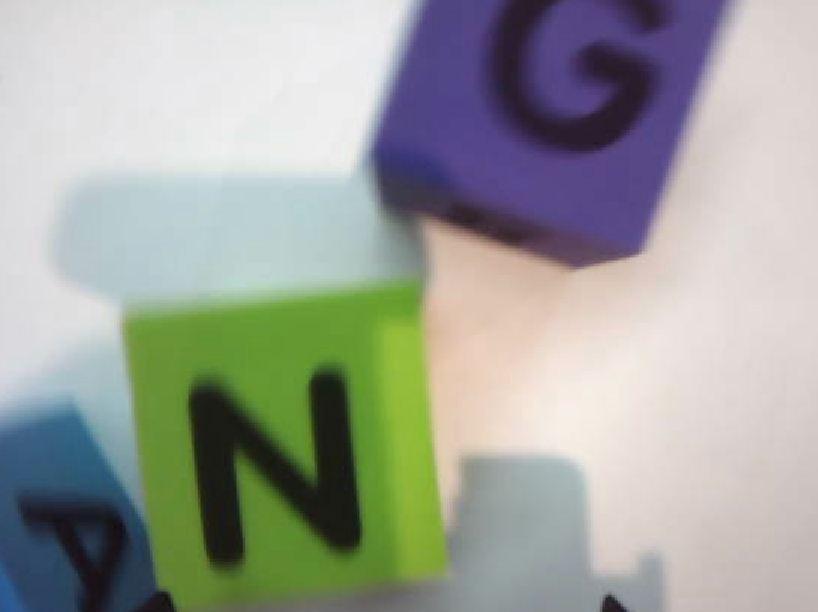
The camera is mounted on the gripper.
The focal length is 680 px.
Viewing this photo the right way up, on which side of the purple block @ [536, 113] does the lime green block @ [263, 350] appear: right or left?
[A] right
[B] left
B
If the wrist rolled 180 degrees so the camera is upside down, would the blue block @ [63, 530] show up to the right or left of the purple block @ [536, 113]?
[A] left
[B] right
B
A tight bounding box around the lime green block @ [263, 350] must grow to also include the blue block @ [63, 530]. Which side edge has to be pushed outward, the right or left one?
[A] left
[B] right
A
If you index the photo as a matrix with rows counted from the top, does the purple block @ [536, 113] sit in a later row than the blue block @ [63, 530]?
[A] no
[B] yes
A
